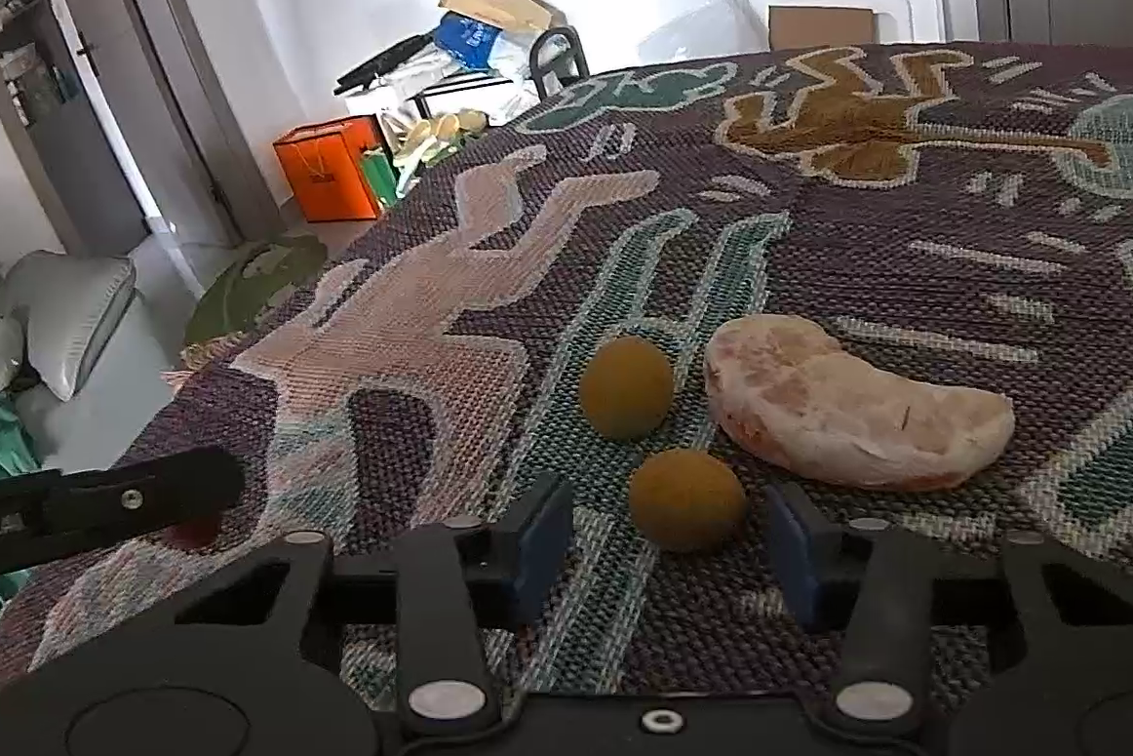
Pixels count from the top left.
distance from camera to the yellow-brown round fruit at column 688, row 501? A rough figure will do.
6in
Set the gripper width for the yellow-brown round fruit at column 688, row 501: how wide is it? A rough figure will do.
1in
